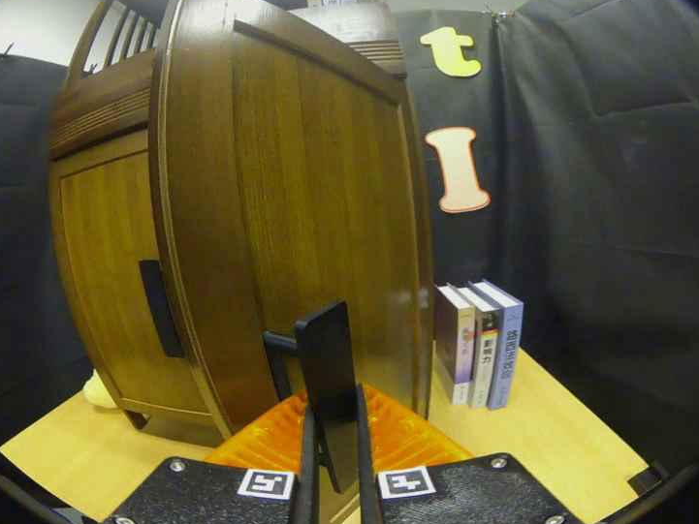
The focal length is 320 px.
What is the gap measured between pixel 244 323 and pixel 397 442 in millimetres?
97

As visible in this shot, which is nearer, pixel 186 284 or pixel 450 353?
pixel 186 284

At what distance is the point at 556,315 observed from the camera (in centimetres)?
76.9

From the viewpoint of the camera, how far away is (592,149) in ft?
1.947

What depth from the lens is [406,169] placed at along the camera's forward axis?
1.085 feet

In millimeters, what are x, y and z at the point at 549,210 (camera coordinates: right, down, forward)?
(602, -168, 788)

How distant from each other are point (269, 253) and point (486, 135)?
112.1 cm

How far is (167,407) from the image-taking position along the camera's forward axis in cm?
42.0

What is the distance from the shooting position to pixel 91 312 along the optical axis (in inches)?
14.70

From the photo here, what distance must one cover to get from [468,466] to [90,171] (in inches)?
20.97

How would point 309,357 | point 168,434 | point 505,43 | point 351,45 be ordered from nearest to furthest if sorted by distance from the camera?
point 309,357
point 351,45
point 168,434
point 505,43

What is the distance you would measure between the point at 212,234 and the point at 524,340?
106.3cm

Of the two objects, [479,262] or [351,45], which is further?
[479,262]

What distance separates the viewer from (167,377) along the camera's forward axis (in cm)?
40.0

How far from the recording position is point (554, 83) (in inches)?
26.12

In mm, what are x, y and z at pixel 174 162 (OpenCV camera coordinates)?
(-74, -48, 111)

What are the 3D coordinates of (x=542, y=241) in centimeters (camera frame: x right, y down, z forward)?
(59.7, -6.5, 83.0)

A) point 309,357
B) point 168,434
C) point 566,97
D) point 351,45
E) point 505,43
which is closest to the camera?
point 309,357

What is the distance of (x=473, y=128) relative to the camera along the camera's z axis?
0.986 meters

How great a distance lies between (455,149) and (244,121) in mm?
1039

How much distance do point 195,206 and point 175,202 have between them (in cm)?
1.0

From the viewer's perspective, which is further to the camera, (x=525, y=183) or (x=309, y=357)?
(x=525, y=183)

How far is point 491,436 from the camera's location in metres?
0.441
